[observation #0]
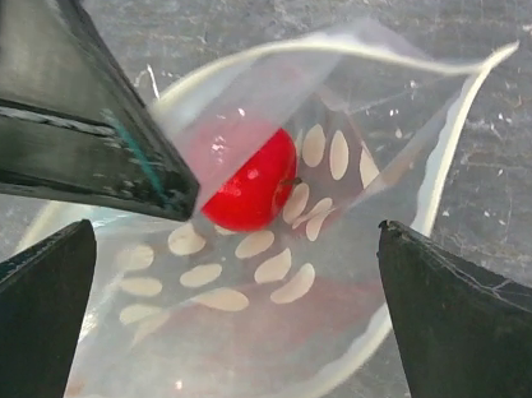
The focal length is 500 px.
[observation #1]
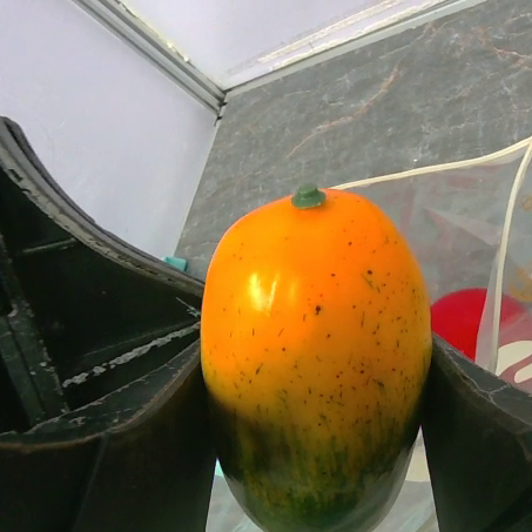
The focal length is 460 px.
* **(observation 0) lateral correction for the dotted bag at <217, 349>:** Left
